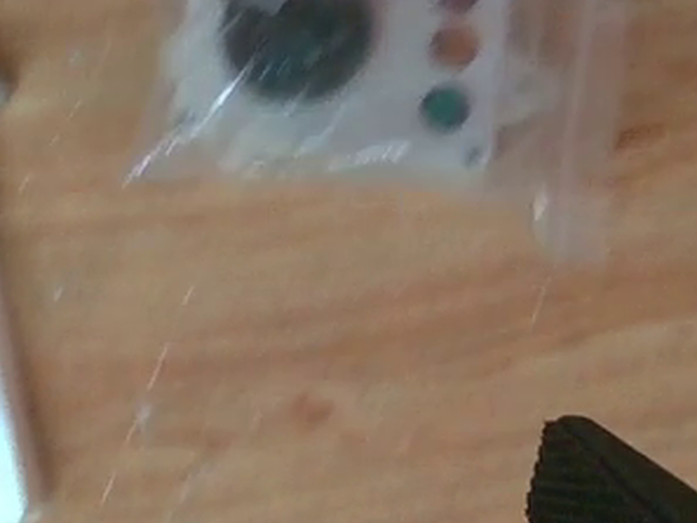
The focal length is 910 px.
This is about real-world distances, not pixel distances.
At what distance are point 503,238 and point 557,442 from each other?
164mm

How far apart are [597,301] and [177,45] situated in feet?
0.424

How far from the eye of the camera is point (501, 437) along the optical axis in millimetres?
248

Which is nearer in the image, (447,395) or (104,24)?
(447,395)

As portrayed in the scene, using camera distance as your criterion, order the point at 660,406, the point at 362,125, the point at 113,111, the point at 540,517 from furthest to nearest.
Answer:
the point at 113,111, the point at 660,406, the point at 362,125, the point at 540,517

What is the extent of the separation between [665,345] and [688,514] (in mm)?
181

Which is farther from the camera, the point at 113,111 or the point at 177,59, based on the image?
the point at 113,111

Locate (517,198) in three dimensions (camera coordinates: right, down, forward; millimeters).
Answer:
(45, -18, 259)

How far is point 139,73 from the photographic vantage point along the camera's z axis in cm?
27.4

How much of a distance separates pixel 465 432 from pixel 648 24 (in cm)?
12.5

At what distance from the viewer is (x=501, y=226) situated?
0.847ft

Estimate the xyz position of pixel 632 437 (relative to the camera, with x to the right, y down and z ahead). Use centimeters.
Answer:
(6.9, 4.3, 24.6)

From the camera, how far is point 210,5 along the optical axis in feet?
0.762

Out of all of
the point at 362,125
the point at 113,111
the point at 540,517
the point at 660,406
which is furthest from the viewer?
the point at 113,111

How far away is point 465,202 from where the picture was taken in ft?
0.852

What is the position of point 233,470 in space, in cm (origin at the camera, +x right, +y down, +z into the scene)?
(-3.1, 5.5, 25.0)

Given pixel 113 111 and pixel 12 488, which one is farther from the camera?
pixel 113 111

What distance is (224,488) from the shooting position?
0.819 feet

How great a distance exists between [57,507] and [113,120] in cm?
11.3

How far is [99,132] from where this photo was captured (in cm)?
27.1

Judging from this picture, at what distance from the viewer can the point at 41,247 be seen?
265 millimetres

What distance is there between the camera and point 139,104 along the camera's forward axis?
0.272m

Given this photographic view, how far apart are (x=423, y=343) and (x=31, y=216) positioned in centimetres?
12.1
